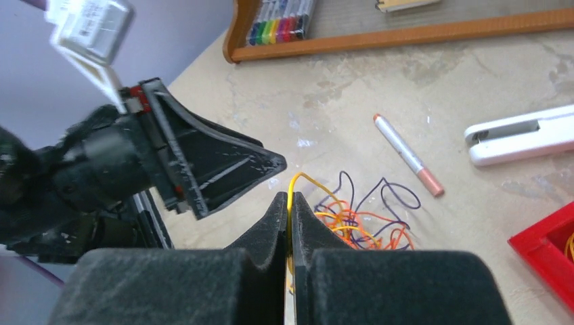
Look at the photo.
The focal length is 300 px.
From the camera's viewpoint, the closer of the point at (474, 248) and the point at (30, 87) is the point at (474, 248).
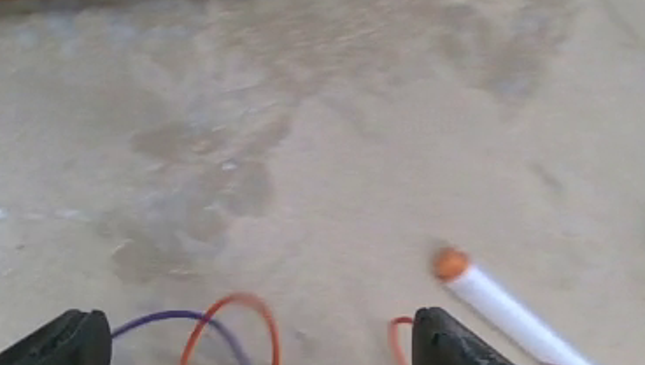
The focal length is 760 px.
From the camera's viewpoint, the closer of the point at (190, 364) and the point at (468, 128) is the point at (190, 364).
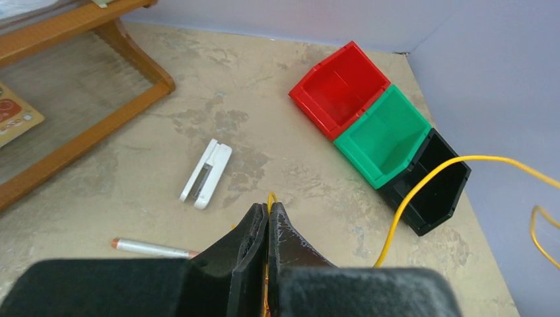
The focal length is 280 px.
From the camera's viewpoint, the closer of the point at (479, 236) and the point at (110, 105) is the point at (110, 105).
